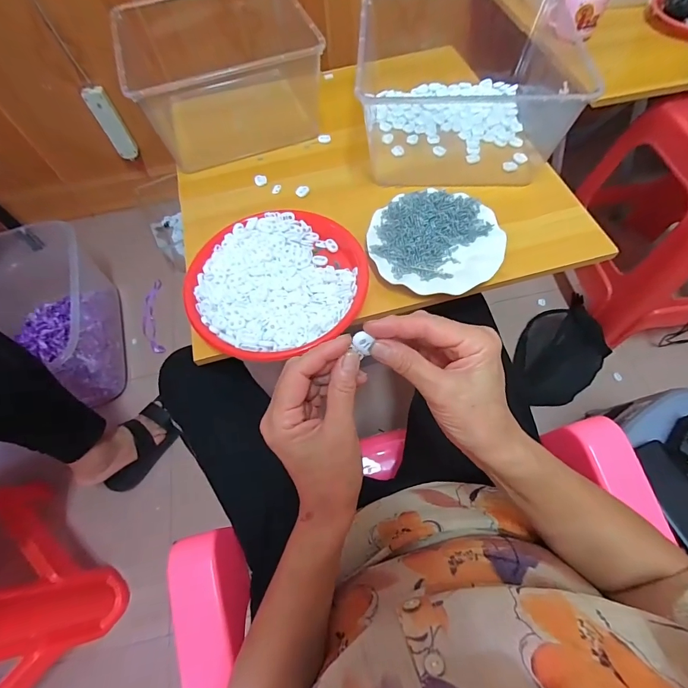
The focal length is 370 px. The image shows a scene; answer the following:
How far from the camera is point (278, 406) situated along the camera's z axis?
25.0cm

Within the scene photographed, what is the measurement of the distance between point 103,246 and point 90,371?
487 millimetres

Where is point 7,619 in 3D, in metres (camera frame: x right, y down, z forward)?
(-0.519, 0.424, 0.575)

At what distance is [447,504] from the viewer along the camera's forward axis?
1.287 feet

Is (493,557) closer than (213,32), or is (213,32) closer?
(493,557)

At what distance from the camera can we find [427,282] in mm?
493

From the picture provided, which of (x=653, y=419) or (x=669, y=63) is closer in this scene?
(x=653, y=419)

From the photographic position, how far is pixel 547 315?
3.180 feet

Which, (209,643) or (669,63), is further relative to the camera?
(669,63)

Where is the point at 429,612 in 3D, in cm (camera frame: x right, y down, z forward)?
(6.0, 18.6, 25.8)

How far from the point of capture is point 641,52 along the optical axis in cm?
77.7

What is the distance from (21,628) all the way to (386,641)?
687 mm

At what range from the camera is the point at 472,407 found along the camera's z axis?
0.25 metres

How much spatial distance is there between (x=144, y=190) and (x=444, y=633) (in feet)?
4.01

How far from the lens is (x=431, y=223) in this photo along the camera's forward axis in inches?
20.98

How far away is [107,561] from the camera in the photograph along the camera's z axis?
30.71 inches

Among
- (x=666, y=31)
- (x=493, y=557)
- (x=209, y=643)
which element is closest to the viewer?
(x=493, y=557)

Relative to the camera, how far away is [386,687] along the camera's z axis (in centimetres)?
23.3

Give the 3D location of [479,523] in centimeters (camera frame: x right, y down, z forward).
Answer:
(12.9, 17.1, 35.5)

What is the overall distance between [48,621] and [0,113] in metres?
1.13

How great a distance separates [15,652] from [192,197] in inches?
30.17

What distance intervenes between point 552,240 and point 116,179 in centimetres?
117.9

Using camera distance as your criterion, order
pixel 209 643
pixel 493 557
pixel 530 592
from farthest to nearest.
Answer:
pixel 209 643, pixel 493 557, pixel 530 592
